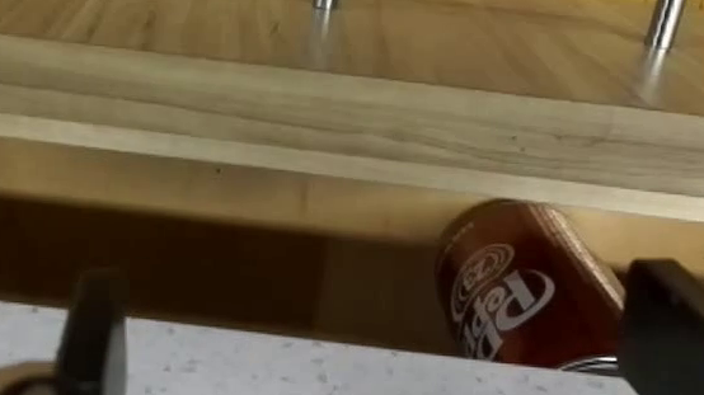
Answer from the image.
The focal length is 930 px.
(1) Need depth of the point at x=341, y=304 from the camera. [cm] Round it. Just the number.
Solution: 36
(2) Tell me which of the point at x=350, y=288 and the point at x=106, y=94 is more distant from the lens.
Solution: point at x=350, y=288
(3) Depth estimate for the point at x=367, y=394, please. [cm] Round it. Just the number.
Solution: 22
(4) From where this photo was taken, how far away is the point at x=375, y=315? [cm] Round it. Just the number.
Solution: 37
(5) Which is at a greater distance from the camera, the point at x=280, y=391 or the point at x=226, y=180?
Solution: point at x=226, y=180
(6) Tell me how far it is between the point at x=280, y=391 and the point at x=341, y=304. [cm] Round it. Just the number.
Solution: 15
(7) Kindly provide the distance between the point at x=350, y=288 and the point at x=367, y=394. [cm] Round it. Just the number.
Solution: 14
